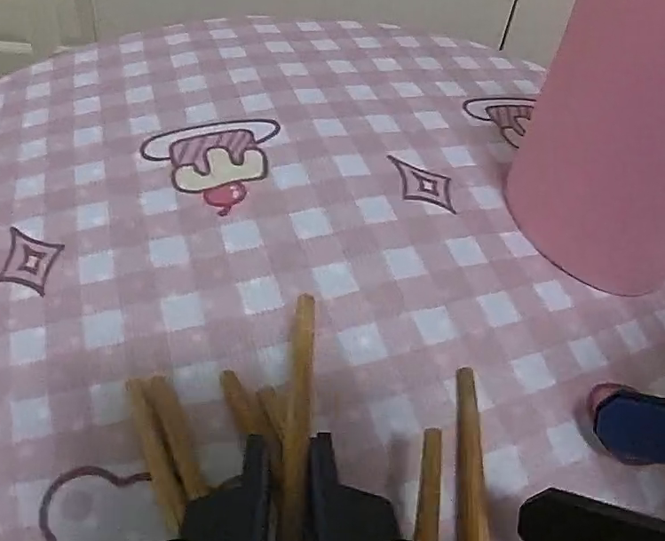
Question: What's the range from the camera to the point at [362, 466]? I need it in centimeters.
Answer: 13 cm

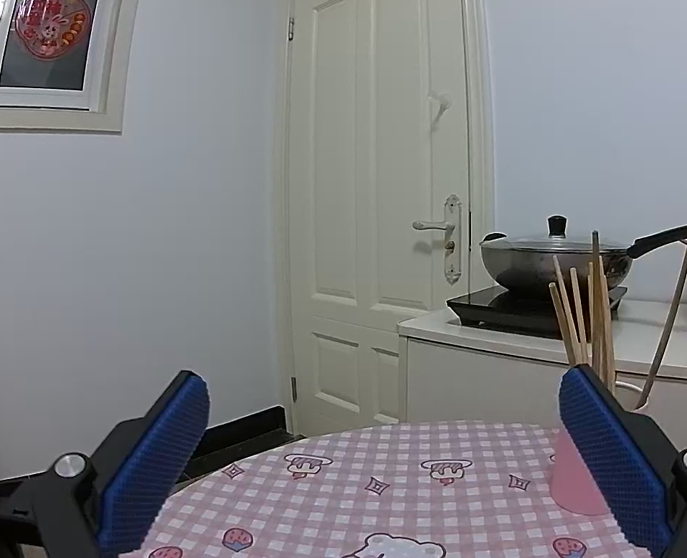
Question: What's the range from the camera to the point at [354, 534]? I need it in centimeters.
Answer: 34 cm

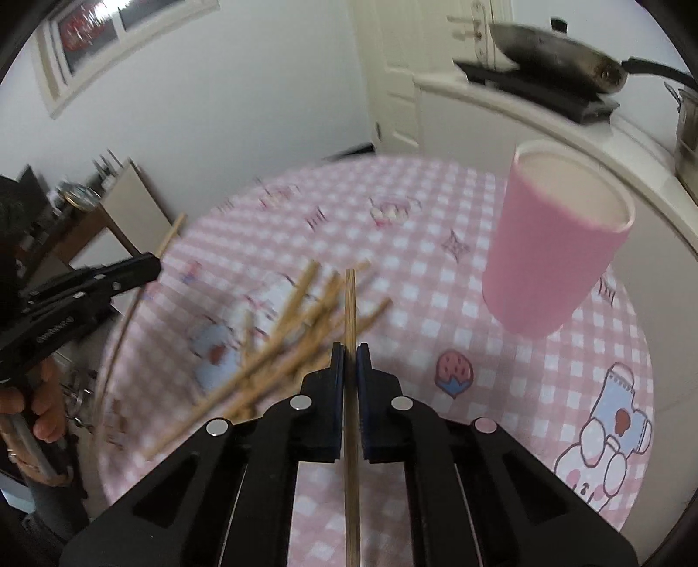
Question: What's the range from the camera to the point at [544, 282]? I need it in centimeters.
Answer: 12 cm

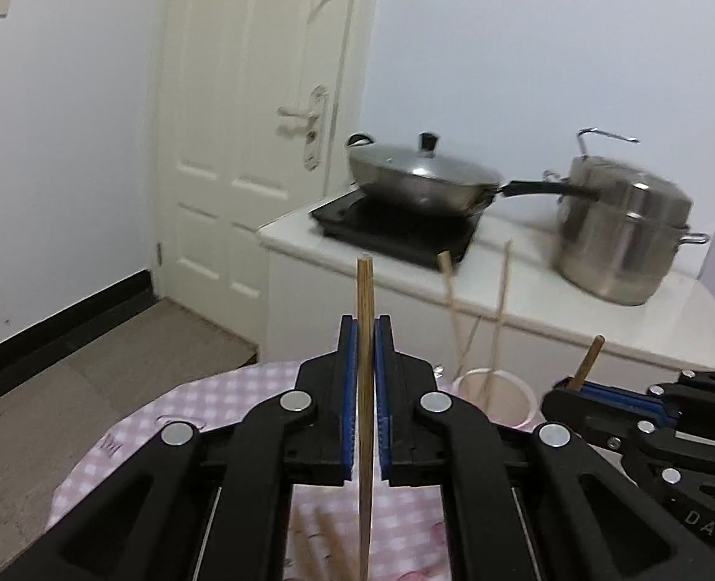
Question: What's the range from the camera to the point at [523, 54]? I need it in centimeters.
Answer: 74 cm

